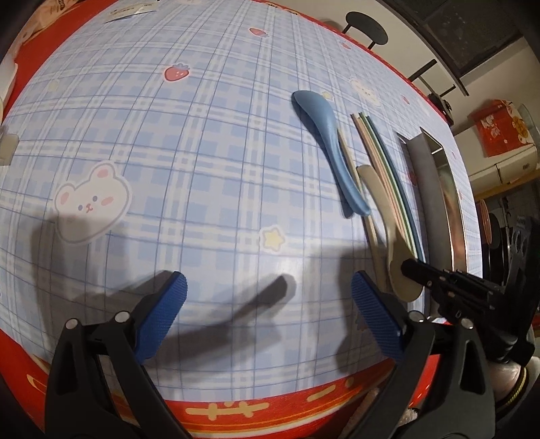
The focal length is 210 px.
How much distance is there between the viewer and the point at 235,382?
11.0 cm

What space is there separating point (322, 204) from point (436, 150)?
0.991 feet

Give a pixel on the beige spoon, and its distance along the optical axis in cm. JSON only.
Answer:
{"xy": [381, 202], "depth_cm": 18.9}

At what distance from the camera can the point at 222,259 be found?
130mm

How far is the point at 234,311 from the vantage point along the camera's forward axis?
0.124 metres

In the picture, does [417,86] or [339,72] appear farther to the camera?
[417,86]

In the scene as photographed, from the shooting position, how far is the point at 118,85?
0.407 ft

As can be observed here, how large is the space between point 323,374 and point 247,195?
161mm

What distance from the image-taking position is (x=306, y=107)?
18.1 centimetres

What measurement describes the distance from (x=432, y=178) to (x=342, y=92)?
17.4cm

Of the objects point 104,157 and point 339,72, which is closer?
point 104,157

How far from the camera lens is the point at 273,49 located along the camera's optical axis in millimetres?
209

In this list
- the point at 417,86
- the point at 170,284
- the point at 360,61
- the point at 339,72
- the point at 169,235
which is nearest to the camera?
the point at 170,284

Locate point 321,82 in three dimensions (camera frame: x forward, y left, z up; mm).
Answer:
(222, -67, 173)

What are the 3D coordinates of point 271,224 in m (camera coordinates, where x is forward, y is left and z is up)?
(0.149, -0.001, -0.005)

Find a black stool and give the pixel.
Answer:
(366, 28)

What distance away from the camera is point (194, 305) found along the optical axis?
11.6cm

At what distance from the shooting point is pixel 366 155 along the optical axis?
0.700 ft

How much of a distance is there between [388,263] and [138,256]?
21.3cm
